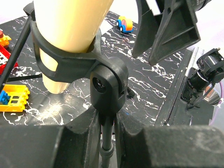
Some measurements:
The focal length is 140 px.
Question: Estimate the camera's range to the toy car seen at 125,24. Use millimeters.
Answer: Approx. 645 mm

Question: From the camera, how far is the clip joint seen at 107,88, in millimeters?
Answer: Approx. 82 mm

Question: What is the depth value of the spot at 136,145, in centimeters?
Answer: Approx. 4.1 cm

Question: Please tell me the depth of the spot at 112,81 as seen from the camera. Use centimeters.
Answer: Approx. 8.0 cm

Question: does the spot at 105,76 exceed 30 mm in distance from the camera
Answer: Yes

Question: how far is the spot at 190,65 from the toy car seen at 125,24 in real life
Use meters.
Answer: Approx. 0.352 m

